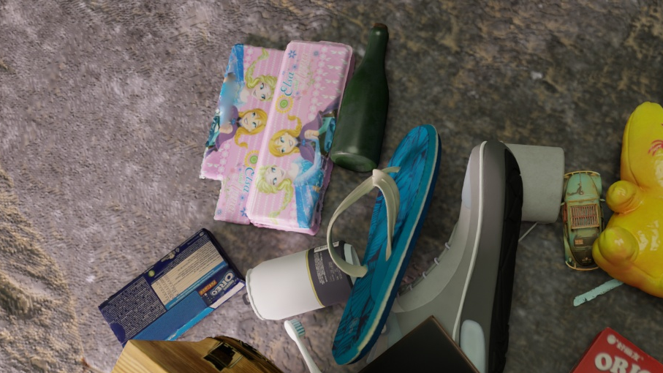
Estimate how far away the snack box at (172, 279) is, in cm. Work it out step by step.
Endpoints: (116, 338), (227, 254)
Actual size ≈ 15.6 cm
Apparent size = √((227 − 116)² + (338 − 254)²) = 139 px
Focal length ≈ 670 px
Distance from the camera = focal length × actual size ÷ apparent size = 670 × 15.6 ÷ 139 = 75.2 cm
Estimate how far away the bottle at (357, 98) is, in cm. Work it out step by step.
Endpoints: (382, 23), (353, 171)
Actual size ≈ 17.3 cm
Apparent size = √((382 − 353)² + (171 − 23)²) = 151 px
Distance from the camera = focal length × actual size ÷ apparent size = 670 × 17.3 ÷ 151 = 76.8 cm
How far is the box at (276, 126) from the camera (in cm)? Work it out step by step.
Endpoints: (292, 41), (255, 225)
Actual size ≈ 21.9 cm
Apparent size = √((292 − 255)² + (225 − 41)²) = 188 px
Distance from the camera = focal length × actual size ÷ apparent size = 670 × 21.9 ÷ 188 = 78.0 cm
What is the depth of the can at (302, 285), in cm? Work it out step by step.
Endpoints: (245, 293), (360, 262)
Actual size ≈ 12.8 cm
Apparent size = √((360 − 245)² + (293 − 262)²) = 119 px
Distance from the camera = focal length × actual size ÷ apparent size = 670 × 12.8 ÷ 119 = 72.1 cm
